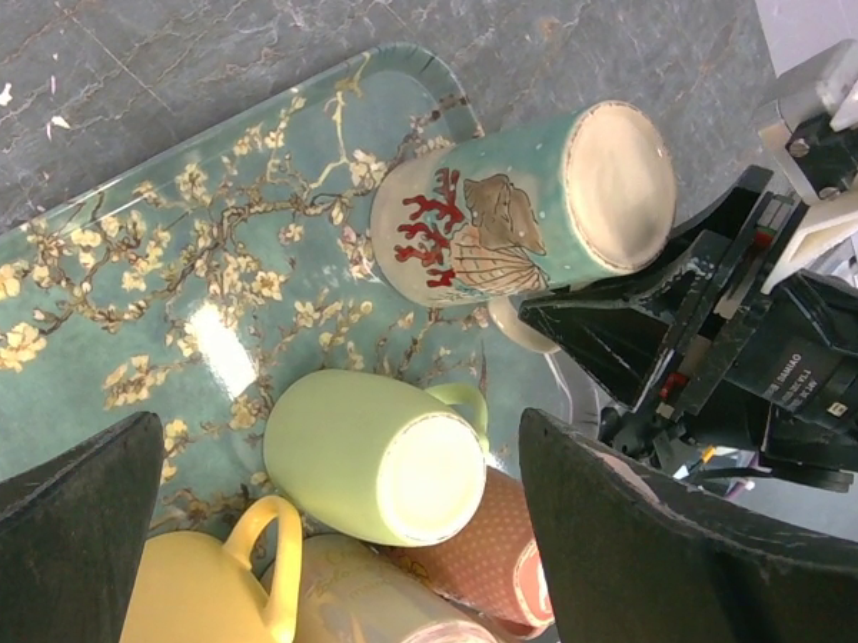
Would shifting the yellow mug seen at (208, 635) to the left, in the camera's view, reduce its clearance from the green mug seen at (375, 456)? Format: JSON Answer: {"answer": "no"}
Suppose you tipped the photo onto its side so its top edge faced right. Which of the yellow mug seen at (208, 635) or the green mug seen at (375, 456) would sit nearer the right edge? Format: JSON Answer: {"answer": "the green mug"}
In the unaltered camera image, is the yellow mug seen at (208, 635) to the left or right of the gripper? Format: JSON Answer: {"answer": "left"}
